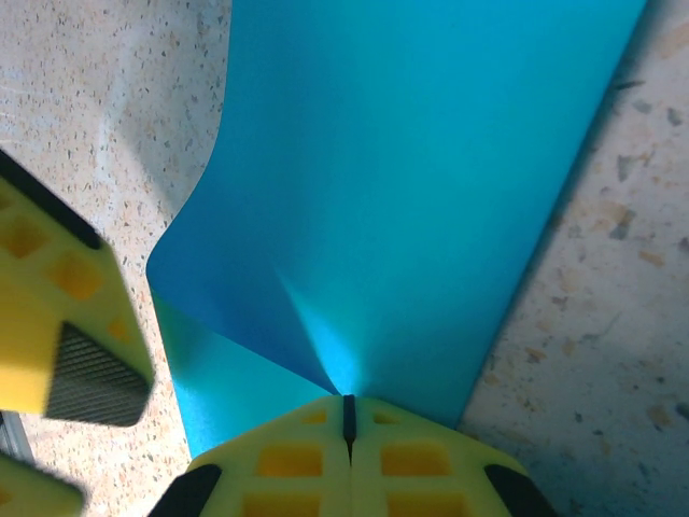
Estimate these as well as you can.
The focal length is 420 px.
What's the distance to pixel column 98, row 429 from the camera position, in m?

Approximately 0.194 m.

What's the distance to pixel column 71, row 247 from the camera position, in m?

Approximately 0.091 m.

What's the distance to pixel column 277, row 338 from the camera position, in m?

Approximately 0.108 m.

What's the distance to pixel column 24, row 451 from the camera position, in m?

Approximately 0.278 m.

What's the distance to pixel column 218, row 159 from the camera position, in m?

Approximately 0.119 m.

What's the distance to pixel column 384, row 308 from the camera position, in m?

Approximately 0.086 m.

